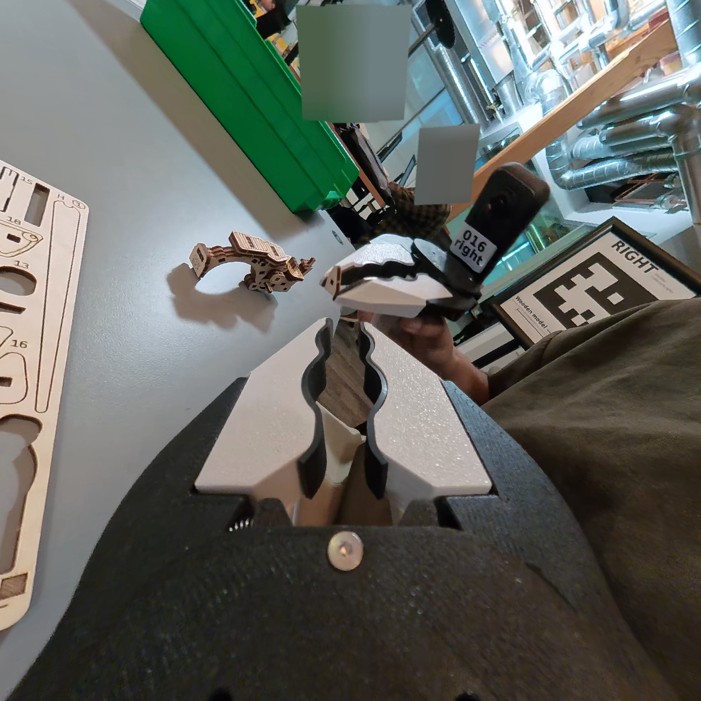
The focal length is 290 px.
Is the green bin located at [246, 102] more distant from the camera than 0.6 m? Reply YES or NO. NO
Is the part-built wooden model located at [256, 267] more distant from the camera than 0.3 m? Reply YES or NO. NO
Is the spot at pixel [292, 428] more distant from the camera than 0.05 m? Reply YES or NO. YES
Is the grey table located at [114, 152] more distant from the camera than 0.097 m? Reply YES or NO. YES
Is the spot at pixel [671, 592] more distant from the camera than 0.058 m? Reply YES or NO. YES
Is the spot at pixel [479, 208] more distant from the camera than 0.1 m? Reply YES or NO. YES
